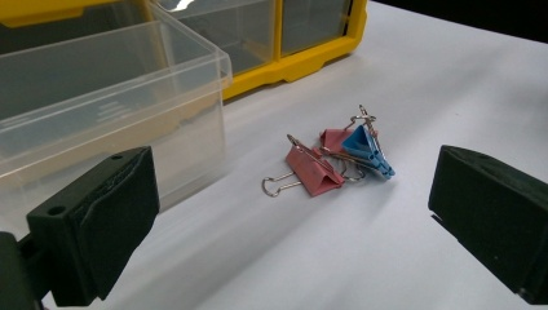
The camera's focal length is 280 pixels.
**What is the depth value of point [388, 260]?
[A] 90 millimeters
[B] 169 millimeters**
B

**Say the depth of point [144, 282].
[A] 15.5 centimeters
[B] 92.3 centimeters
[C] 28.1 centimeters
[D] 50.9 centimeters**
A

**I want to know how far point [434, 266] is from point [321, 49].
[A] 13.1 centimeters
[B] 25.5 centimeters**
B

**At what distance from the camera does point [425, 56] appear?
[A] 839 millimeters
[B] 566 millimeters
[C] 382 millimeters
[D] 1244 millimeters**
C

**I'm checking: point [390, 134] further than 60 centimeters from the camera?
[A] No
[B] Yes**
A

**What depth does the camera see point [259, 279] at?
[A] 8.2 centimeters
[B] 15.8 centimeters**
B

